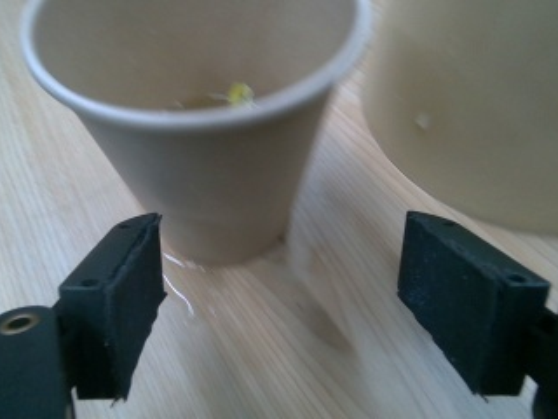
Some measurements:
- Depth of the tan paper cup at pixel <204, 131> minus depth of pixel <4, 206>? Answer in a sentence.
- I'd say -8.0 cm.
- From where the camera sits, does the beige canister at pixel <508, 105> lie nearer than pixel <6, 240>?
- Yes.
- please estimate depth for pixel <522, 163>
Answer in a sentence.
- I'd estimate 12.5 cm.
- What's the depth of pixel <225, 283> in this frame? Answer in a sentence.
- That's 13.4 cm.
